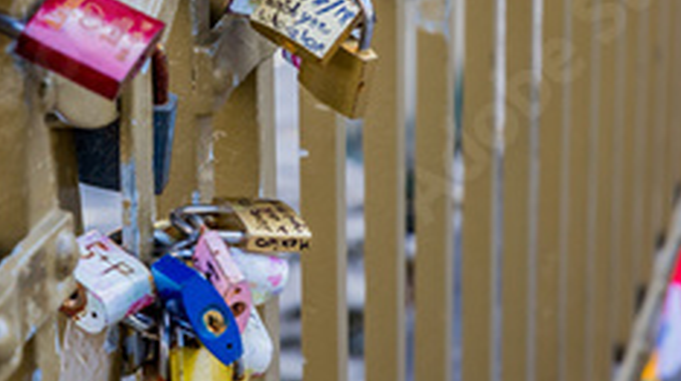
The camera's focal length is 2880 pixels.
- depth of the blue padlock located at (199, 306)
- Roughly 1081 millimetres.
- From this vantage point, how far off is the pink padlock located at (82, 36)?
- Roughly 985 millimetres.
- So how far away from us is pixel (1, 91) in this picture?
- Roughly 993 millimetres.
